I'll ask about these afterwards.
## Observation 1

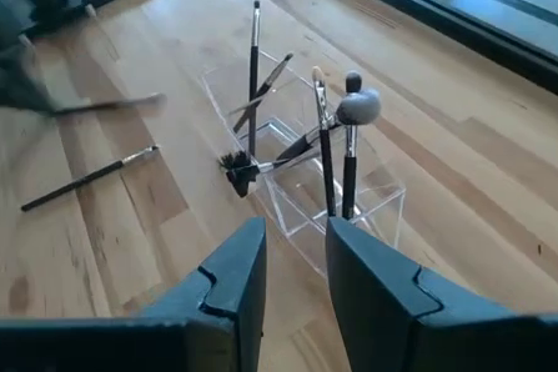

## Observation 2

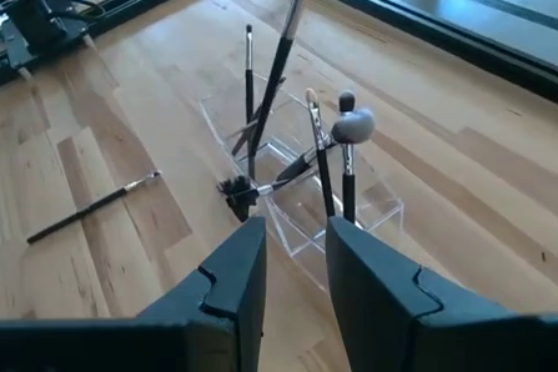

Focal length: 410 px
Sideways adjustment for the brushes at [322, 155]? right: 0.027 m
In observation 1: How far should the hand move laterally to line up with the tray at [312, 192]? right: 0.029 m
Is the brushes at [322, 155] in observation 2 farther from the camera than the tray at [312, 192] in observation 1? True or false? false
